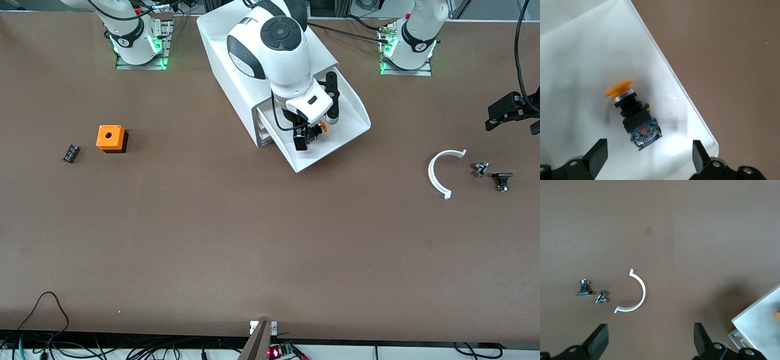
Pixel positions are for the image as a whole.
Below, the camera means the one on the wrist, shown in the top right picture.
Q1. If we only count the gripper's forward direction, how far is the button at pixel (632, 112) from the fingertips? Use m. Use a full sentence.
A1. In the pointing direction, the distance still to close between the jaws and the button at pixel (632, 112) is 0.010 m.

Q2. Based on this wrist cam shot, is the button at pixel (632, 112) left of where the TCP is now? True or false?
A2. True.

